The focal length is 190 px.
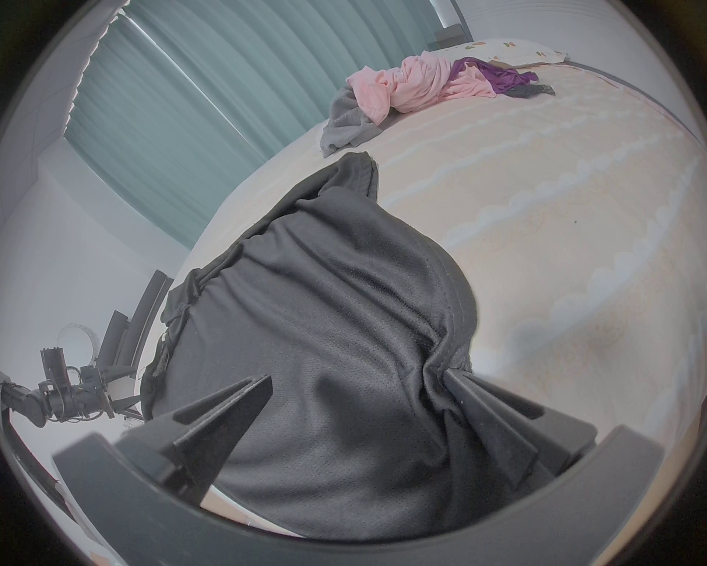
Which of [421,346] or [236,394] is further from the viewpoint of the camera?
[421,346]

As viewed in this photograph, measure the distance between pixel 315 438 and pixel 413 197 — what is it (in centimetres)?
19.2

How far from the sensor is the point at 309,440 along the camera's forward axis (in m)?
0.09

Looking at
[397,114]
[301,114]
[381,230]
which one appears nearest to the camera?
[381,230]

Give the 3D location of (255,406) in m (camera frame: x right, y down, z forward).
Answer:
(-0.046, 0.059, 0.075)

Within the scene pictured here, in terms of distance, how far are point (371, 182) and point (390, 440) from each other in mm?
227

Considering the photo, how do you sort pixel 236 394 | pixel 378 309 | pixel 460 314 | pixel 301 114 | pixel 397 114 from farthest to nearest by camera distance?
pixel 301 114 → pixel 397 114 → pixel 378 309 → pixel 460 314 → pixel 236 394

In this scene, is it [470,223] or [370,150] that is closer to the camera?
[470,223]

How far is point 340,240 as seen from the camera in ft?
0.54

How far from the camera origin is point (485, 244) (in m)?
0.10

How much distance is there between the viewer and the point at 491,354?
0.07 meters

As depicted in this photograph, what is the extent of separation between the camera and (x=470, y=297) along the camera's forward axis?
0.300 feet

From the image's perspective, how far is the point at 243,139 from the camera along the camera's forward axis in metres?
1.16

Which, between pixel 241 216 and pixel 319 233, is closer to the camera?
pixel 319 233

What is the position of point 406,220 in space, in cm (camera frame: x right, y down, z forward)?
(4.3, -5.1, 14.7)

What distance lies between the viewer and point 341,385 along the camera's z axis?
10.0 centimetres

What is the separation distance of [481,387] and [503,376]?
0.054 feet

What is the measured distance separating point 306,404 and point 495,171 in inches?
8.92

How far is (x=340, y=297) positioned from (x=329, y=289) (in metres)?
0.02

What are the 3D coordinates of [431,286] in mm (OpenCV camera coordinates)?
(44, 2, 103)

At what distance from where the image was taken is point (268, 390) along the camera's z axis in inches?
3.47

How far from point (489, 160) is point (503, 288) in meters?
0.13

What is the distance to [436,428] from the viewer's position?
6.7 centimetres
